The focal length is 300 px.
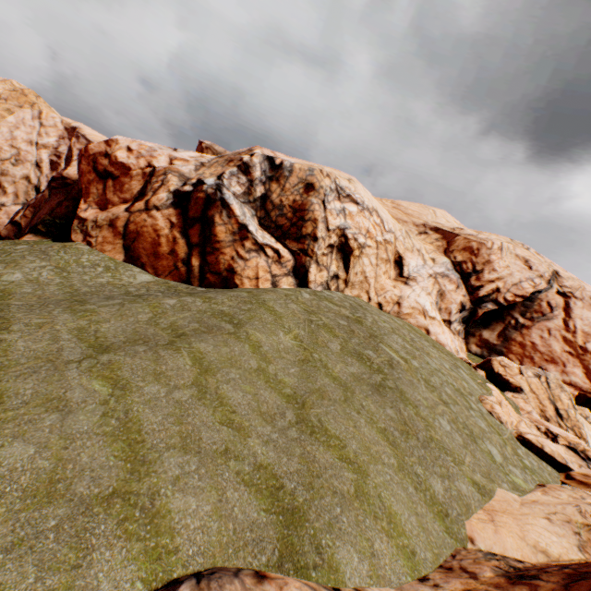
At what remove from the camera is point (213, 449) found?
9047 mm

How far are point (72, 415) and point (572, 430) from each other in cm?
3325

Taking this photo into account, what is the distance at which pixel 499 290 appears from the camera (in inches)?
1396

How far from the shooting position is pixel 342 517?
26.7 ft

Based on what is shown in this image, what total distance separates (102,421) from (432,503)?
11578 millimetres

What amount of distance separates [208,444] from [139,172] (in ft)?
88.3

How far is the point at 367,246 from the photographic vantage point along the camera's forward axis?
1108 inches

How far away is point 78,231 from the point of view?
2622cm

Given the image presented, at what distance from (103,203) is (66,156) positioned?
29724mm

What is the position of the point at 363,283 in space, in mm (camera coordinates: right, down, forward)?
(6621, -1216, 28828)

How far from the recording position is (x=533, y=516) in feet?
37.2

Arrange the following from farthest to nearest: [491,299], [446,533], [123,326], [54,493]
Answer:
[491,299], [123,326], [446,533], [54,493]

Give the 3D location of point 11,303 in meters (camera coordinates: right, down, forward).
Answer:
(-14.78, 0.41, 15.38)

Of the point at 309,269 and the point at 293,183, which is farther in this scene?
the point at 293,183

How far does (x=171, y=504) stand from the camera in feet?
23.7

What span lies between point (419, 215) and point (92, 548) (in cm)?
4905

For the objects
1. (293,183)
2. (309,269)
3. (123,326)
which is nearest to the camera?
(123,326)

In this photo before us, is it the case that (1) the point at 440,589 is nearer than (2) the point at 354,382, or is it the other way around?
(1) the point at 440,589

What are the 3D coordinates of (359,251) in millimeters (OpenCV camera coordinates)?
(6037, -4126, 27797)

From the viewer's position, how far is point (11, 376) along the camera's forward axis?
974cm

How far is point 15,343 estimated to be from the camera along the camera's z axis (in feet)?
37.8

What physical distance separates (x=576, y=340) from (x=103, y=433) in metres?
47.4

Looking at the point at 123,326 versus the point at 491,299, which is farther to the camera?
the point at 491,299
